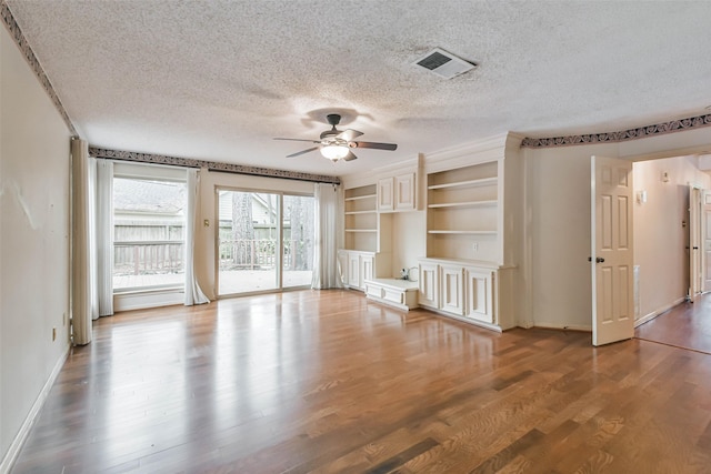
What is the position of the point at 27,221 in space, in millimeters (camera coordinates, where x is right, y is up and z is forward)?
(-2261, 107, 2340)

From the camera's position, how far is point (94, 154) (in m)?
5.01

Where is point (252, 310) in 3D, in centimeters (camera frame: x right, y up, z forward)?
(-164, -117, 544)

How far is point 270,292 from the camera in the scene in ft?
22.4

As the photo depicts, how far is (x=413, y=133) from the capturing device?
4.22 meters

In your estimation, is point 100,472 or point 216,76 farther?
point 216,76

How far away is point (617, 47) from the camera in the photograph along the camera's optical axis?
2.24 meters

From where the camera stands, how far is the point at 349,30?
6.75 ft

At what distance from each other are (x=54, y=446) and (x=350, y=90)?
3224 mm

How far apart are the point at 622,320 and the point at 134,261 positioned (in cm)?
701

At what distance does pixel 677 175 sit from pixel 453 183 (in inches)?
147

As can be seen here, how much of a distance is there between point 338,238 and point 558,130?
471cm

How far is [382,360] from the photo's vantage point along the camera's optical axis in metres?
3.42

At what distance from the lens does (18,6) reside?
6.08 feet

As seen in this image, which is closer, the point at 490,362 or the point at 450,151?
the point at 490,362

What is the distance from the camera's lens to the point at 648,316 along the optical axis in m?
4.80

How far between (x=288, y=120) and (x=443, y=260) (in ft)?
9.79

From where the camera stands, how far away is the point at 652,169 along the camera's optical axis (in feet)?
16.0

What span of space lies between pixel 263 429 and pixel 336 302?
381 centimetres

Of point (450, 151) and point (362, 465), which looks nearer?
point (362, 465)

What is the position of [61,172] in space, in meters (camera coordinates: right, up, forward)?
(-2.93, 0.64, 3.38)

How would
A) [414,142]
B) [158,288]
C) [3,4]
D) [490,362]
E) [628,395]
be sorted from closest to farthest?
[3,4]
[628,395]
[490,362]
[414,142]
[158,288]

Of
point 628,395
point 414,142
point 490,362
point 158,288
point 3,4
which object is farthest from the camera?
point 158,288
